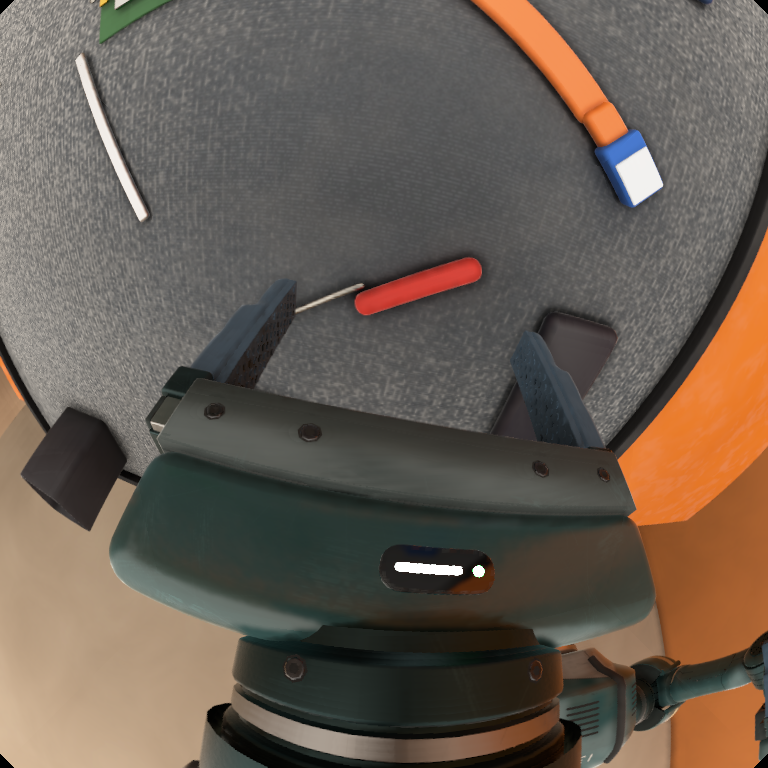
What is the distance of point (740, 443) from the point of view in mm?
282

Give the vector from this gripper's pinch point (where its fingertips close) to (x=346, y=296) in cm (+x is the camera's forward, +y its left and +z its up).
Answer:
(3.9, 3.6, 2.3)

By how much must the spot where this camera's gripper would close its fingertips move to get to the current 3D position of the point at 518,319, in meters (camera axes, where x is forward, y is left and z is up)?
(0.039, -0.072, 0.011)

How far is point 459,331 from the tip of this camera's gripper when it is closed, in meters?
0.060

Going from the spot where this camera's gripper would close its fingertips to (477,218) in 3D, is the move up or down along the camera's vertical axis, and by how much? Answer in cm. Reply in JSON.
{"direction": "up", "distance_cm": 5.8}

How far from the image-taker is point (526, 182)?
0.134 meters

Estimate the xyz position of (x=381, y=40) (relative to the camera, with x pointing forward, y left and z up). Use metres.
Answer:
(0.090, 0.001, 0.165)

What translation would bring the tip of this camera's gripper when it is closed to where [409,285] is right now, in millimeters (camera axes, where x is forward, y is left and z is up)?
(19, -1, 23)

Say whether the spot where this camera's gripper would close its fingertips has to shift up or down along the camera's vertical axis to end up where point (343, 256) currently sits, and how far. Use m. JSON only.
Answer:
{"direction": "up", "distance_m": 0.042}

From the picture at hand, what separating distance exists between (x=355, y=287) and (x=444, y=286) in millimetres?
51

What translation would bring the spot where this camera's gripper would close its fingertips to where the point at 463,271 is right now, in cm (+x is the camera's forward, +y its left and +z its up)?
(1.0, -2.9, 2.9)

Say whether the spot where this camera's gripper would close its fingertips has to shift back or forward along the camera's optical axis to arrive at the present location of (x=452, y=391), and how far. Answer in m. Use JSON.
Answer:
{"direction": "forward", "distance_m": 0.082}

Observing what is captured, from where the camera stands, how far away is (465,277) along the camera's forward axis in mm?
161

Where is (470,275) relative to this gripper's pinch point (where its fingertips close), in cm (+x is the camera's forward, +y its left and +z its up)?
(1.0, -3.3, 2.7)

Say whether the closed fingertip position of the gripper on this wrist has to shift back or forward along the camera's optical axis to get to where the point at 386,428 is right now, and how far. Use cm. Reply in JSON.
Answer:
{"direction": "back", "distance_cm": 8.4}

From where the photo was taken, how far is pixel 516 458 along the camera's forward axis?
0.065 meters

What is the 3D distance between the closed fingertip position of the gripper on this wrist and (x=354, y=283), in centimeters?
5.3

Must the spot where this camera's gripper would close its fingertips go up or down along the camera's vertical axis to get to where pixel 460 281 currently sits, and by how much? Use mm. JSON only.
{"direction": "up", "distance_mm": 25}

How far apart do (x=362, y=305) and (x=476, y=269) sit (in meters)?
0.066
